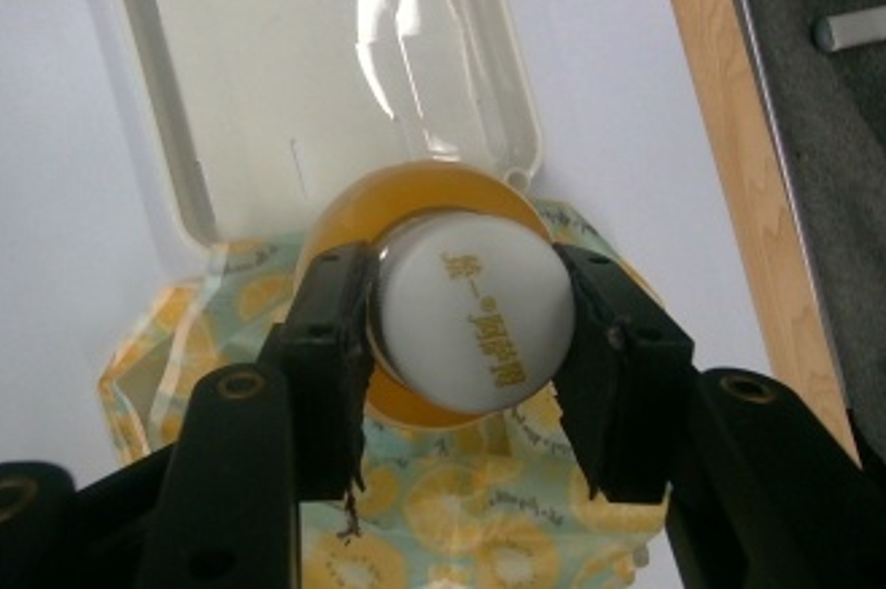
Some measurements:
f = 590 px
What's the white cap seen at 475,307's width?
3.1 cm
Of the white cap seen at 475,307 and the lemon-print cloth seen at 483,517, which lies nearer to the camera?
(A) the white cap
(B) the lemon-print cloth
A
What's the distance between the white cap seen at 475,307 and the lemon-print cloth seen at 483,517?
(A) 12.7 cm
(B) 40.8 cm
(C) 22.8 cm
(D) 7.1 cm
C
